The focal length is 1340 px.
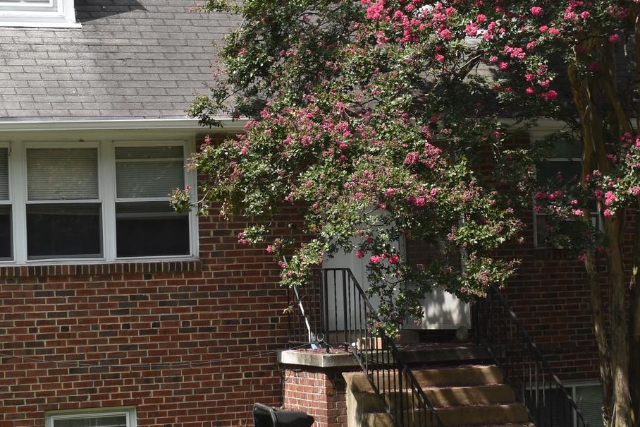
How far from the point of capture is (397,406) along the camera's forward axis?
13.0 metres

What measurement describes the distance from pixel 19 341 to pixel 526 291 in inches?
228

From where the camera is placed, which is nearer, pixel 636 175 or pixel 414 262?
pixel 636 175

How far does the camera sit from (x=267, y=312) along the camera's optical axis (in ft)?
47.5

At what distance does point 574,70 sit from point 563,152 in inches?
114

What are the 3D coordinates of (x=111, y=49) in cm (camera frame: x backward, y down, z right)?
(-1450, -178, -227)

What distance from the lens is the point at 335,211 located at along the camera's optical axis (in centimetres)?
1104

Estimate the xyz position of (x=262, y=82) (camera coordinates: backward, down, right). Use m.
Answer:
(-13.31, -1.30, -0.57)

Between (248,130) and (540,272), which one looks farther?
(540,272)

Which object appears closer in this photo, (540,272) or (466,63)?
(466,63)

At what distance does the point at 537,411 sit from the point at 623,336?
147cm

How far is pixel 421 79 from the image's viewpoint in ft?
40.0

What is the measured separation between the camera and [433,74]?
12.2 meters

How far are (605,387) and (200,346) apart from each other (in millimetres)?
4374

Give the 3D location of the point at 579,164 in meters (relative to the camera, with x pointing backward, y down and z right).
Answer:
(-16.04, -0.60, 3.13)

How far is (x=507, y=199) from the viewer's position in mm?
12067

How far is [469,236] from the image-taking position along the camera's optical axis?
10848 millimetres

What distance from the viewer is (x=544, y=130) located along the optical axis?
1530 centimetres

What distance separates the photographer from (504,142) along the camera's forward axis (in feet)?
45.6

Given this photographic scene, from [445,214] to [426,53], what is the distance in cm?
143

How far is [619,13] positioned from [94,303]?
19.9 feet
